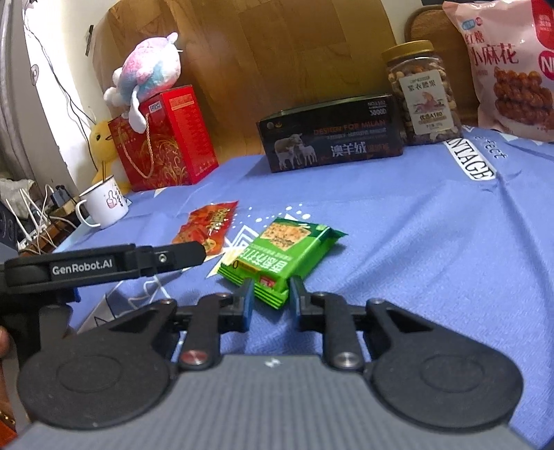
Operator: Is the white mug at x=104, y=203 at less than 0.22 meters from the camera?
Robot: no
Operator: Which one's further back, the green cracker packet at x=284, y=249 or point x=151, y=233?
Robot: I'd go with point x=151, y=233.
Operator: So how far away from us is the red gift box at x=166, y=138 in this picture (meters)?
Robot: Around 0.449 meters.
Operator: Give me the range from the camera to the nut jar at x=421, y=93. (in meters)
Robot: Estimated at 0.281 meters.
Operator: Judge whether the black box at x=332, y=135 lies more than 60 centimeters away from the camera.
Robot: no
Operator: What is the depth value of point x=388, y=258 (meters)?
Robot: About 0.149 meters.
